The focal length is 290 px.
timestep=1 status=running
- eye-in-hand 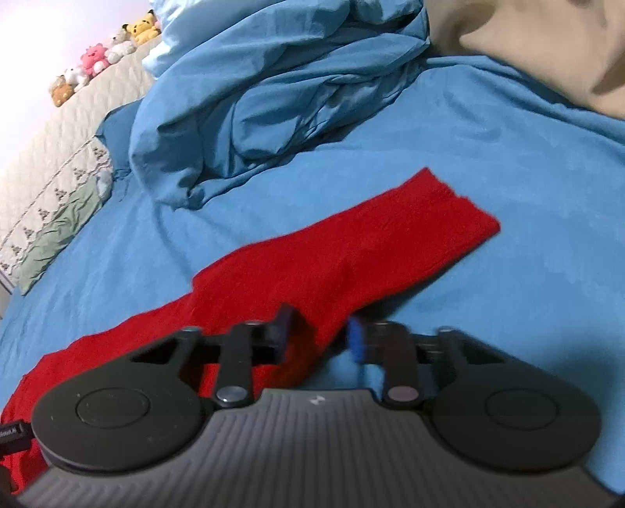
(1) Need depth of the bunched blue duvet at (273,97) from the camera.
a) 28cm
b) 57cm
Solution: a)
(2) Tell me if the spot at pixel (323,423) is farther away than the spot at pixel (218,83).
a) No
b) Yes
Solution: a)
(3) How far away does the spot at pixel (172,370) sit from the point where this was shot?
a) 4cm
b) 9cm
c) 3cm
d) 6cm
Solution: d)
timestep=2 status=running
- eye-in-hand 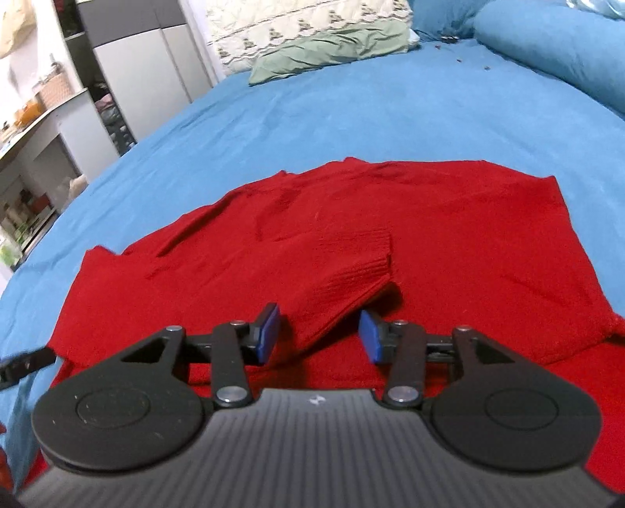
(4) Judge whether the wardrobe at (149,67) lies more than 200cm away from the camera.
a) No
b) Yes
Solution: a)
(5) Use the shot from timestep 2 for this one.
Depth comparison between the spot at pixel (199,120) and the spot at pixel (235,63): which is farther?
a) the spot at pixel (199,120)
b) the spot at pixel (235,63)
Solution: b)
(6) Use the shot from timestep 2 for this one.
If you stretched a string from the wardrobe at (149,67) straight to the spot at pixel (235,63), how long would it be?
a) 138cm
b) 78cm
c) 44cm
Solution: c)
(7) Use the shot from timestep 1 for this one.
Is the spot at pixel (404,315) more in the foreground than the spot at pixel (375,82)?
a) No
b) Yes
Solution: b)
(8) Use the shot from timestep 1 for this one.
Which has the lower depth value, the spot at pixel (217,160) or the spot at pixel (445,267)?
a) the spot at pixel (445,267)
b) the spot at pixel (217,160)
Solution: a)
